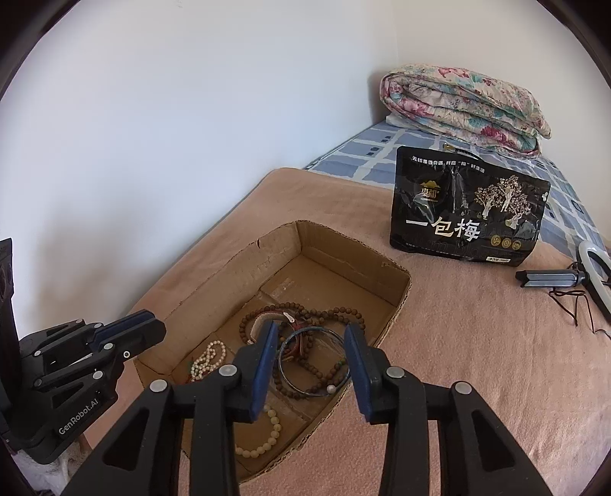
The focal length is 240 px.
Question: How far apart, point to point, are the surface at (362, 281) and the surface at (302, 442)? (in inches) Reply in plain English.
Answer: The Euclidean distance from the surface at (362, 281) to the surface at (302, 442) measures 7.7 in.

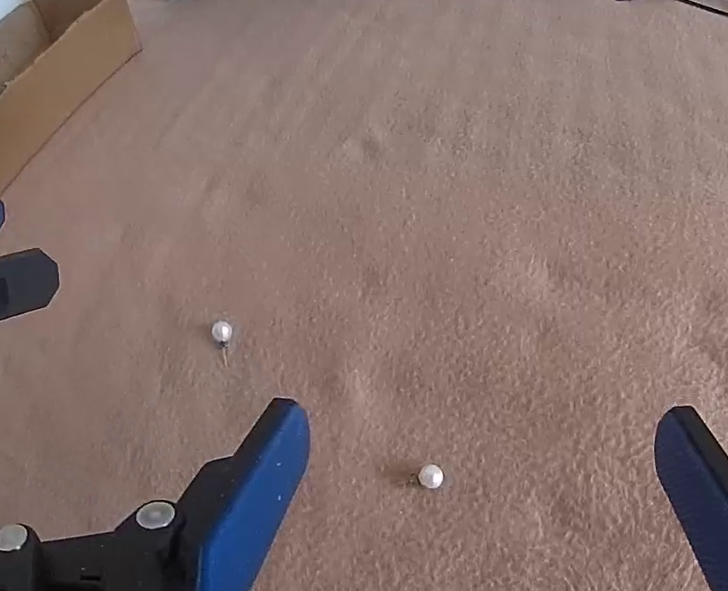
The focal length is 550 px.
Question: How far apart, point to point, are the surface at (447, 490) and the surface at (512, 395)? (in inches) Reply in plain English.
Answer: The Euclidean distance from the surface at (447, 490) to the surface at (512, 395) measures 1.7 in.

